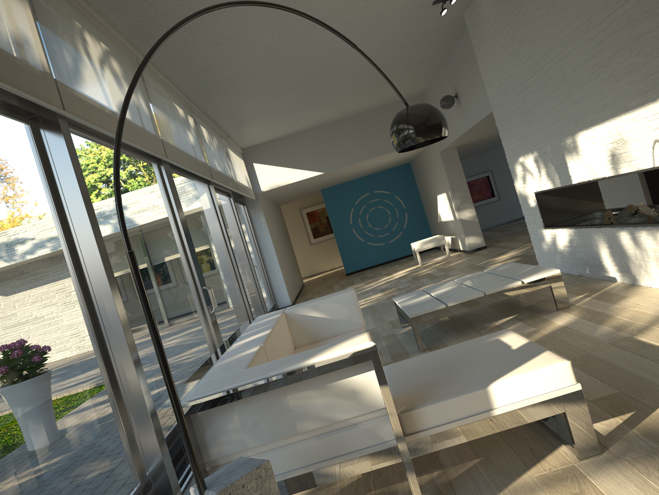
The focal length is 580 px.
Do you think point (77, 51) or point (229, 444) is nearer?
point (229, 444)

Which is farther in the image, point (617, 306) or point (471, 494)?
point (617, 306)

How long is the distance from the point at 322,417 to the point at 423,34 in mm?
5793

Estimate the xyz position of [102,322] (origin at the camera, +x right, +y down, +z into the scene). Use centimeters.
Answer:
(-117, 38, 297)

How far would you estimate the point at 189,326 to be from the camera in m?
4.30

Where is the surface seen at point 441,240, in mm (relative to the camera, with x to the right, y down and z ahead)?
(2161, -133, 11135)

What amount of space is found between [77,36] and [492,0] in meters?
3.95

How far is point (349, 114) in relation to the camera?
10.4 metres

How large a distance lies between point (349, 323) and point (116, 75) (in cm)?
243

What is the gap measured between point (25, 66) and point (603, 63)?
11.9 feet

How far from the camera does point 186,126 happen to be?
6.12 metres

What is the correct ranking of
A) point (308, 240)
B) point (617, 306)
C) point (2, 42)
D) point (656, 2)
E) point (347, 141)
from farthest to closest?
point (308, 240)
point (347, 141)
point (617, 306)
point (656, 2)
point (2, 42)

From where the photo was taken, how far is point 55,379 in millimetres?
2459

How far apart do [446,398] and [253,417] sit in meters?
0.73

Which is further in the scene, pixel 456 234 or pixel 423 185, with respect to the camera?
pixel 423 185

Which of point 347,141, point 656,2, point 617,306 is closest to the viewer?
point 656,2

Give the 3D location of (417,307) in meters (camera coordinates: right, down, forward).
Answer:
(0.73, 0.49, 4.73)

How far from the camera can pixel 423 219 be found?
1405 centimetres

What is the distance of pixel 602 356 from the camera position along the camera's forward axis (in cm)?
319

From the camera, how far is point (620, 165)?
4224 mm

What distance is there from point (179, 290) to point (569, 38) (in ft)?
11.6

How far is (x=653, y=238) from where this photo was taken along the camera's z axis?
410cm

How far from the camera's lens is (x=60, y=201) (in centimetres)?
296
